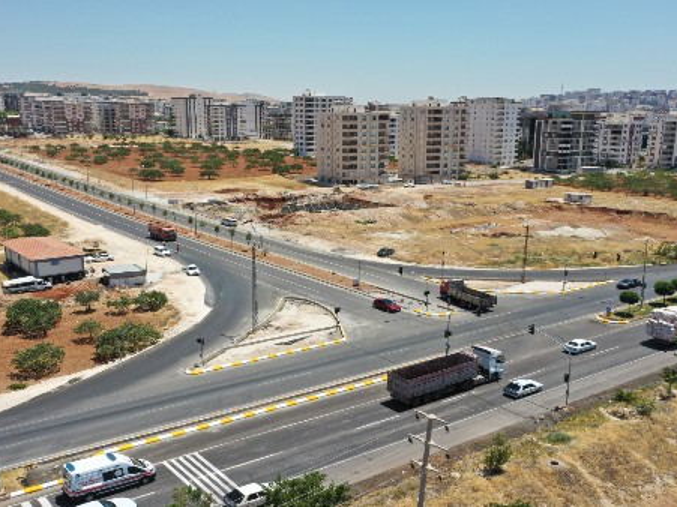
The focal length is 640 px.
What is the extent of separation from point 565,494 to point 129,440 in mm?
26934

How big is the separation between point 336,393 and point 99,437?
16924 millimetres

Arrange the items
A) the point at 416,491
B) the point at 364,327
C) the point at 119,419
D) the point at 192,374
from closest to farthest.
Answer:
the point at 416,491
the point at 119,419
the point at 192,374
the point at 364,327

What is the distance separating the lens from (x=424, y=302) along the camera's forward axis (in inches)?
2807

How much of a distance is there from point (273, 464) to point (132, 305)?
36.4 m

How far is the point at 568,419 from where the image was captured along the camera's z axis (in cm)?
4451

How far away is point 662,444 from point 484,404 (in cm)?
1218

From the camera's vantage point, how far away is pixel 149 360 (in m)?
54.3

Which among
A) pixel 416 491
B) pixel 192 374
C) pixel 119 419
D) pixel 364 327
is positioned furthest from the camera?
pixel 364 327

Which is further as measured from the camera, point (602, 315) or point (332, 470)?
point (602, 315)

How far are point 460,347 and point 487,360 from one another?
285 inches

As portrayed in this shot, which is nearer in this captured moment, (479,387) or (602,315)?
(479,387)

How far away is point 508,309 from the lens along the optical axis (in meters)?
69.6

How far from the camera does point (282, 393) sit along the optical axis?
158 ft

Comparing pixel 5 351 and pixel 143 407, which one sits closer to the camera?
pixel 143 407

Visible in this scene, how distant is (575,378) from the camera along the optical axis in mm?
51758

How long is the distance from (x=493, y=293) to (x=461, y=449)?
37.7m

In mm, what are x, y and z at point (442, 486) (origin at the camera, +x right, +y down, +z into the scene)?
(5887, 13274, 36210)

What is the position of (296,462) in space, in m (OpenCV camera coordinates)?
(-2.53, 12.59, 38.28)

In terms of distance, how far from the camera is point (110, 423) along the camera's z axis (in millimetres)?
42798

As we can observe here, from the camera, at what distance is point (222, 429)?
42257mm

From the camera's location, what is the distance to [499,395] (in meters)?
48.5

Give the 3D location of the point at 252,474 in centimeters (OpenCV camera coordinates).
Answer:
(-495, 1282, 3688)
